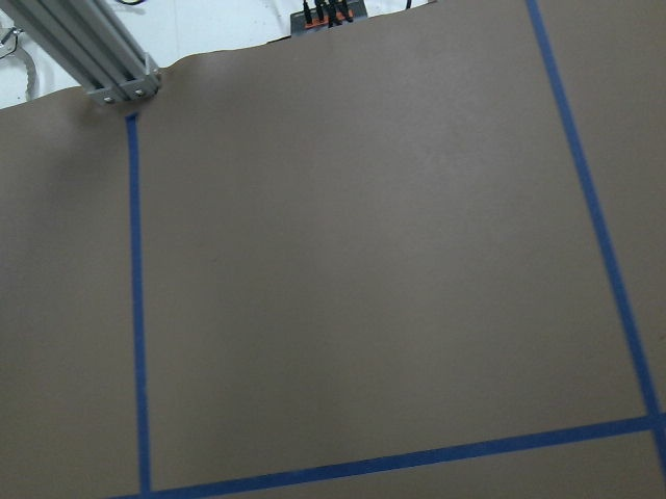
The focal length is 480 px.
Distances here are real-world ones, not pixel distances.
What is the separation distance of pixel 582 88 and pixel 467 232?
0.549 feet

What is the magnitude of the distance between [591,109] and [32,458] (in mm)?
570

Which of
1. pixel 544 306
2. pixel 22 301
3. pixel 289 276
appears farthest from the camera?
pixel 22 301

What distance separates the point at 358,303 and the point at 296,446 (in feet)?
0.409

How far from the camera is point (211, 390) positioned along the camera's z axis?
403 mm

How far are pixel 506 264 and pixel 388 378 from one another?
5.28 inches

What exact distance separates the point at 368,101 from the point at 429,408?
0.908 feet

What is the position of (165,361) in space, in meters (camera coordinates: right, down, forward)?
(-0.145, 0.098, 0.415)

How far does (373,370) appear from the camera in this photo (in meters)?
0.388

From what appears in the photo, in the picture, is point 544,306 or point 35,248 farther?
point 35,248

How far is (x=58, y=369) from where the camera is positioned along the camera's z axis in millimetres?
428

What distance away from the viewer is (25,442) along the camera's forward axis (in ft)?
1.361

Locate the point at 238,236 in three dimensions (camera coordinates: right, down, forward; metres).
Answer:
(-0.086, -0.010, 0.435)

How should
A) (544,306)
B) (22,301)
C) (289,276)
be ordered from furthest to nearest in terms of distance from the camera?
(22,301)
(289,276)
(544,306)

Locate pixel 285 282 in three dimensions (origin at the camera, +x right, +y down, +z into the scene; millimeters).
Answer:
(-41, 30, 418)

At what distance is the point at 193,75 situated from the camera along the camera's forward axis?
1.596ft

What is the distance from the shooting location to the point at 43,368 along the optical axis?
43.0cm

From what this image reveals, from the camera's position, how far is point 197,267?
17.06 inches

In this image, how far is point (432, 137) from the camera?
43.2 cm

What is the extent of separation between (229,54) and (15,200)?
0.855ft

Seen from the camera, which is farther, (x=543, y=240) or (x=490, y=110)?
(x=490, y=110)

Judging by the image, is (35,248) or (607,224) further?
(35,248)

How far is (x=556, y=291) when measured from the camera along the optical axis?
383 mm
